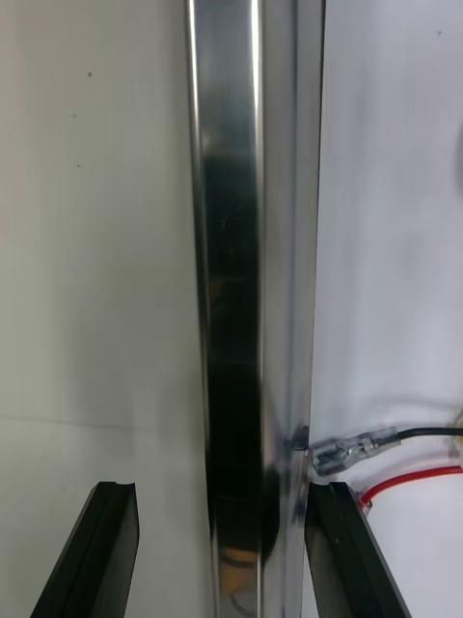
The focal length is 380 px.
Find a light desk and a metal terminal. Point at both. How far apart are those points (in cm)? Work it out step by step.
Light desk: at (95, 240), depth: about 9.4 cm
Metal terminal: at (353, 449), depth: about 10.1 cm
Gap in the image plane: about 8.5 cm
Depth gap = 10.1 - 9.4 = 0.7 cm
Straight-line distance = sqrt(gap in the image plane^2 + depth gap^2) = sqrt(8.5^2 + 0.7^2) = 8.5 cm
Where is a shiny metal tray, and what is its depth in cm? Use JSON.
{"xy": [232, 240], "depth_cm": 6.0}
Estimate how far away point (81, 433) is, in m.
0.11
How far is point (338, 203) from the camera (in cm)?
8.3
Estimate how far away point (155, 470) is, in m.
0.11
